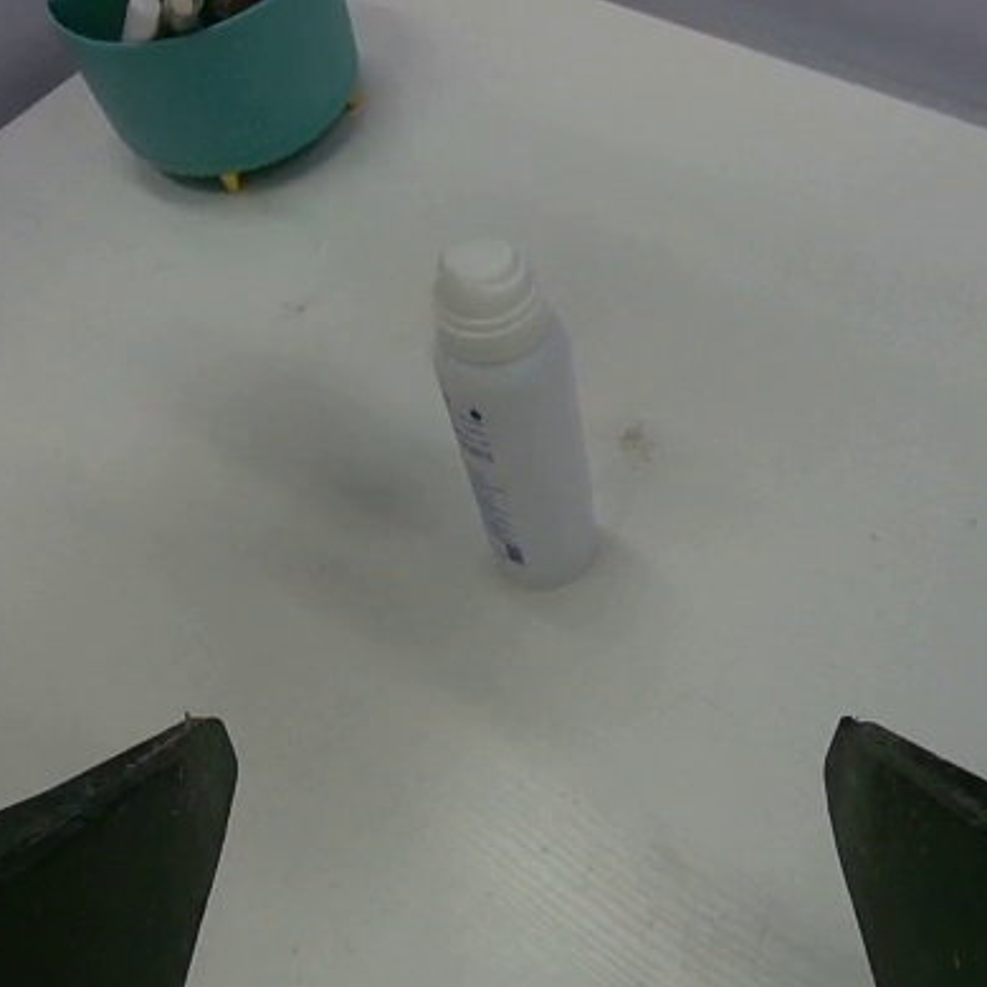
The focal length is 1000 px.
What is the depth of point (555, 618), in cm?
39.7
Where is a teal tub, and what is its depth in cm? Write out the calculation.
Pixel: (236, 97)
Edges: (92, 92), (353, 92)
Apparent span = 353 − 92 = 261 px
True span ≈ 13.3 cm
Depth = focal length × true span ÷ apparent span = 1000 × 13.3 ÷ 261 = 51.0 cm
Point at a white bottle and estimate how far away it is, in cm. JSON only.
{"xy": [507, 375], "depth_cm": 29.7}
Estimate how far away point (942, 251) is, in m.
0.460
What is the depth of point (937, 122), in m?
0.501
